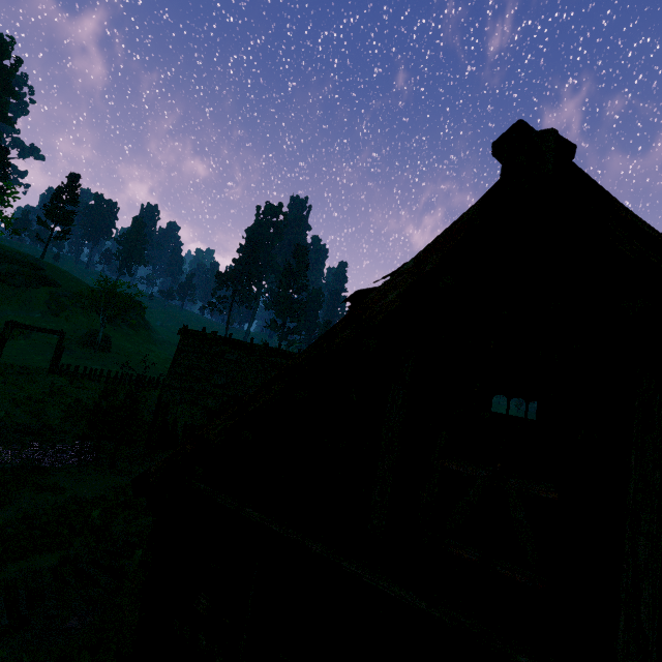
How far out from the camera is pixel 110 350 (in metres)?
47.0

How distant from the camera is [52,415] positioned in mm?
22828

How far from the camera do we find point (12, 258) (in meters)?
49.5

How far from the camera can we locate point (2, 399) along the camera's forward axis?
22.2 m

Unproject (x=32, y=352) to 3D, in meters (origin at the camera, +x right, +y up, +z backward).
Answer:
(-33.10, -2.35, -36.72)

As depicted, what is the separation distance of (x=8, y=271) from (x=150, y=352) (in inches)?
853

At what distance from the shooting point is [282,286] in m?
77.2

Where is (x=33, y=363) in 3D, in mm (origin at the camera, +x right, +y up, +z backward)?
(-28118, -3081, -31297)

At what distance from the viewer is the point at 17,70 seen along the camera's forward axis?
64.8m

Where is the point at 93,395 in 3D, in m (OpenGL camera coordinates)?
(-19.92, -5.43, -27.78)

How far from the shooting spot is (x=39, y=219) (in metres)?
55.1

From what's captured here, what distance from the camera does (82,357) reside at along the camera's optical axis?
1592 inches

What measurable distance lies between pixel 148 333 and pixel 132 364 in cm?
1942

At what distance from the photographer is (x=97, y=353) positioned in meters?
43.7
